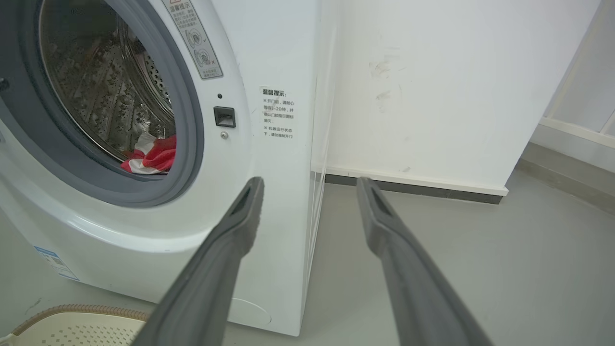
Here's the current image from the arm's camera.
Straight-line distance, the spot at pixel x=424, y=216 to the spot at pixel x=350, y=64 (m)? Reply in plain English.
The straight-line distance between the spot at pixel x=424, y=216 and the spot at pixel x=350, y=64 is 0.585 meters.
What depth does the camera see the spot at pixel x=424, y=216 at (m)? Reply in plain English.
Along the camera's viewing axis, the spot at pixel x=424, y=216 is 0.841 meters out.
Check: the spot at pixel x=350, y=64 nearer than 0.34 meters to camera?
No
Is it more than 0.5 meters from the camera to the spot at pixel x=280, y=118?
No
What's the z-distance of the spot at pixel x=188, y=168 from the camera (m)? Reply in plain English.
The spot at pixel x=188, y=168 appears at a camera distance of 0.309 meters.
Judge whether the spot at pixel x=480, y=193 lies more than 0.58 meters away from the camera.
Yes
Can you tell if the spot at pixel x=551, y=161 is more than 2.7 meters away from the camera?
No
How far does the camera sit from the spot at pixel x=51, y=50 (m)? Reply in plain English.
In this image, the depth of the spot at pixel x=51, y=50 is roughly 0.377 meters.
